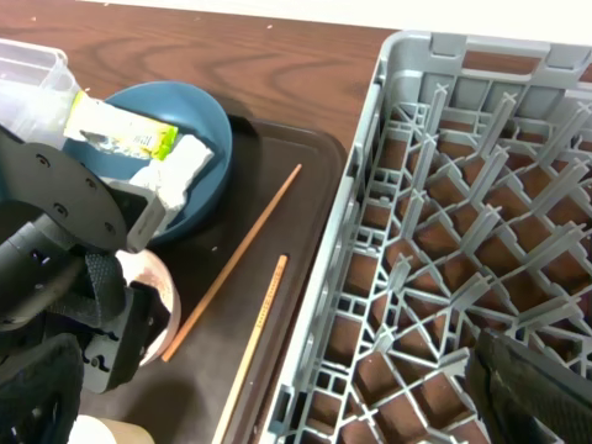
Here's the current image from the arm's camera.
Distance of the surface at (381, 333) from the lens? In inches, please. Round it. Don't use digits. -> Thirteen inches.
In terms of distance to the camera, which is greater: the surface at (308, 398) or the surface at (287, 280)? -> The surface at (287, 280).
Does the surface at (302, 20) appear closer to the camera than the surface at (62, 424) in this picture? Return a boolean. -> False
whats closer to the camera the surface at (548, 389) or the surface at (135, 345) -> The surface at (548, 389).
I want to know how far the surface at (135, 345) is from the surface at (62, 424). In inches, please. Round it. Don't use digits. -> Seven inches.
